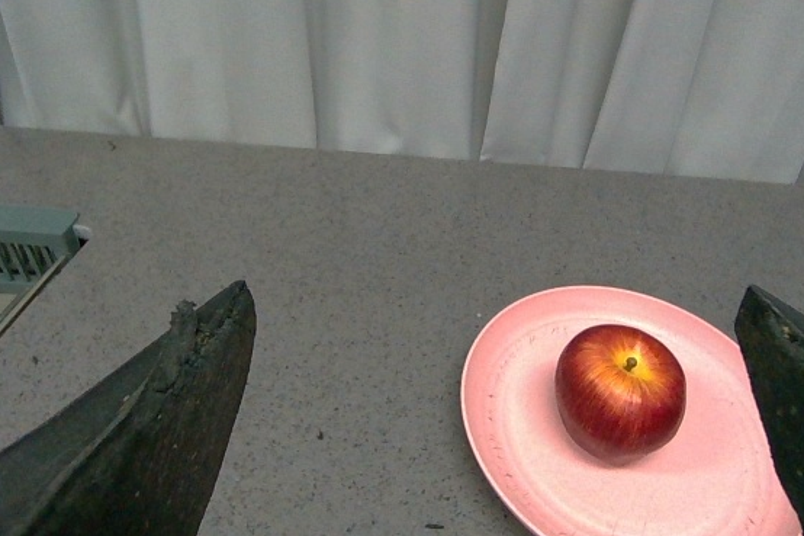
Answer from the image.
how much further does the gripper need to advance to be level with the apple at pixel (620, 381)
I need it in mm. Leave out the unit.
168
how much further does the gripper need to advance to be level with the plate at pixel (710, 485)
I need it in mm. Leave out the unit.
147
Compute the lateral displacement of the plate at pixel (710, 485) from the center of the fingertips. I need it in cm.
16.5 right
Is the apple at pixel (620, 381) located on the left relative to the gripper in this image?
No
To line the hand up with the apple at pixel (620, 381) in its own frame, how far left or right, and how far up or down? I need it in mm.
101 right and 204 down
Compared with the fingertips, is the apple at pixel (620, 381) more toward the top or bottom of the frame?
Bottom
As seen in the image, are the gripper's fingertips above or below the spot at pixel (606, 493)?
Above
